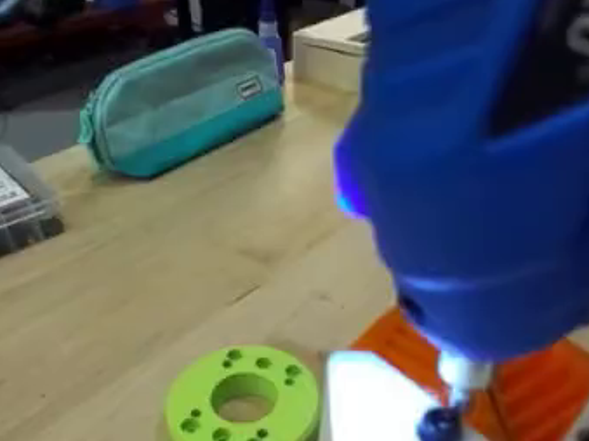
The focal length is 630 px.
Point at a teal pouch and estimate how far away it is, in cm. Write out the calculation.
Location: (191, 94)
Opposite edges: (155, 55), (202, 153)
Apparent size = sqrt((202 - 155)**2 + (153 - 55)**2) = 109 px
True size ~ 10.2 cm
Depth = focal length * true size / apparent size = 630 * 10.2 / 109 = 59.0 cm
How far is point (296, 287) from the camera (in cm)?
47.4
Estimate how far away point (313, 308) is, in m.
0.455
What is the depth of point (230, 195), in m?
0.584
